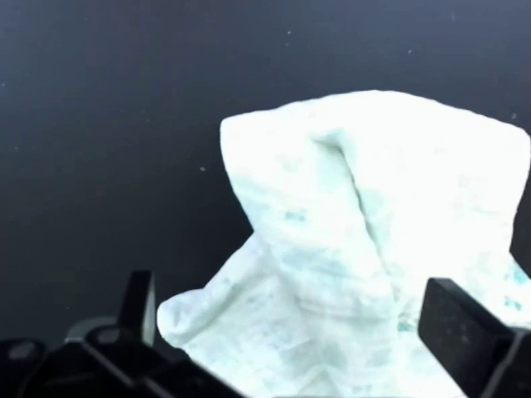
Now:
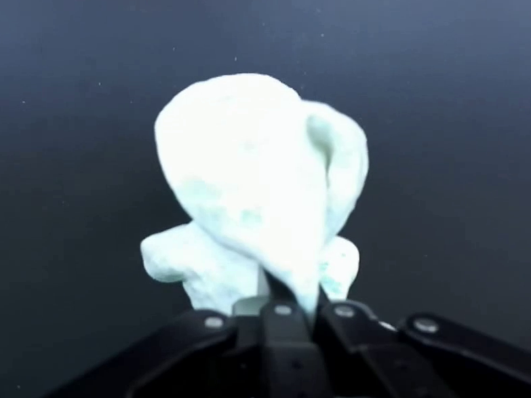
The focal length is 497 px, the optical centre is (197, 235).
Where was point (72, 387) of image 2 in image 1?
on the gripper
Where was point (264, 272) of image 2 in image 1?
moved
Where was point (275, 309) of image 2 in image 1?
on the gripper
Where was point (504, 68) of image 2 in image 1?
out of view
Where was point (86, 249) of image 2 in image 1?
out of view
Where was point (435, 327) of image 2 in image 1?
on the gripper
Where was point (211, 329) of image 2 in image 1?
on the gripper
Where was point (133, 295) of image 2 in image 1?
out of view
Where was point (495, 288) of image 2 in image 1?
out of view
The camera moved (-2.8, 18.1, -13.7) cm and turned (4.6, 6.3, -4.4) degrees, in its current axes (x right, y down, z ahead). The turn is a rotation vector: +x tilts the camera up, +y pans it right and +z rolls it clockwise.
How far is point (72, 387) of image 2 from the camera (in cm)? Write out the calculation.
Match in image 1: it moves with the camera, so can't triangulate
Estimated depth: about 9.7 cm
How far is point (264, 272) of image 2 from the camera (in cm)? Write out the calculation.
Match in image 1: it moved, so can't triangulate
Estimated depth: about 15.2 cm
